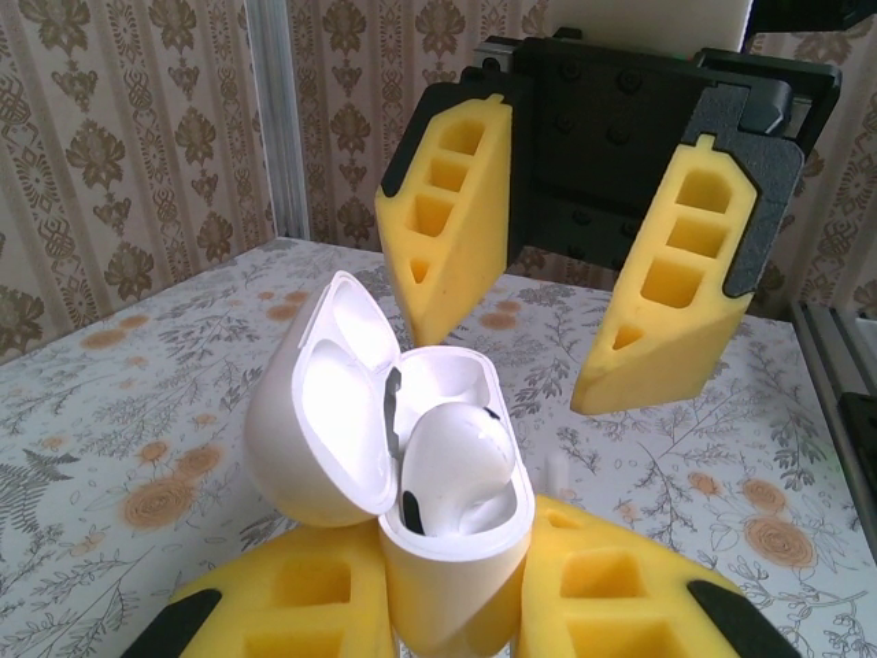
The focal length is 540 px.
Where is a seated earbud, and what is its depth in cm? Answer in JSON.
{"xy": [458, 462], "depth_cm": 6.8}
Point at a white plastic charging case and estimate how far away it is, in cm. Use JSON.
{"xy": [318, 458], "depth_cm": 5.7}
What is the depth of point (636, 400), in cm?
11.8
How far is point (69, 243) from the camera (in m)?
0.57
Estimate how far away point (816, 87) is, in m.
0.13
